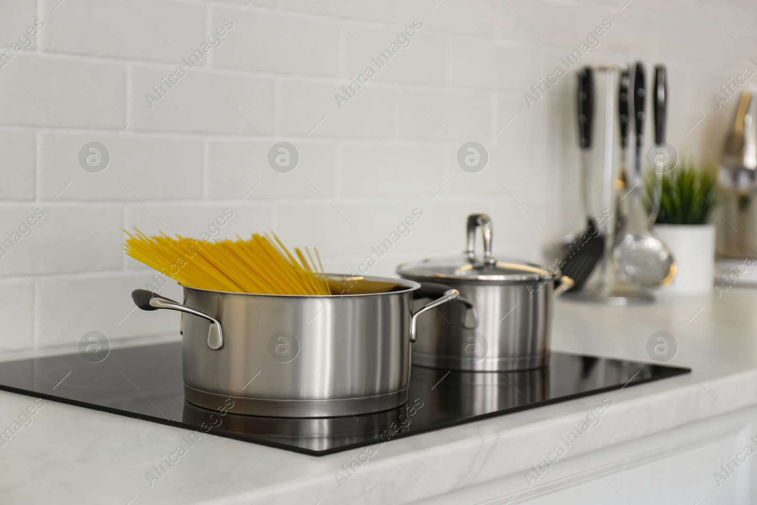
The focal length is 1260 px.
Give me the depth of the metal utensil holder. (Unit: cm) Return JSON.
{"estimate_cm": 206}
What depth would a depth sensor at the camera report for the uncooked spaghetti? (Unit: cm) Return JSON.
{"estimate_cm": 127}
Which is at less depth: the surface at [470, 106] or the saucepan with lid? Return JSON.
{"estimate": "saucepan with lid"}
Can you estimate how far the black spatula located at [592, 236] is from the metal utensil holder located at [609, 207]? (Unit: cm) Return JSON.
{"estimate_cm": 7}
